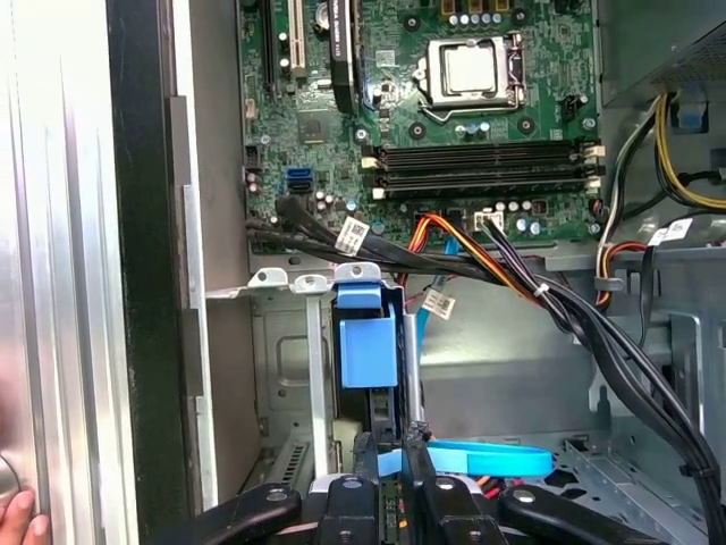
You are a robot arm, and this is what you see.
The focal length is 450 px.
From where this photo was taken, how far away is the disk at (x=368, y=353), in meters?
~0.170 meters
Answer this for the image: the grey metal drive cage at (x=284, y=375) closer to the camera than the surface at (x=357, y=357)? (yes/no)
No
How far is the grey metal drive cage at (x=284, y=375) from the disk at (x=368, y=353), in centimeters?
~17.2 centimeters
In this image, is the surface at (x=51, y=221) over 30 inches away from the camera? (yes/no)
No
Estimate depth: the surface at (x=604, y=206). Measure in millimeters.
~307 millimeters
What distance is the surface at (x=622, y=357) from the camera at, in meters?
~0.235 meters
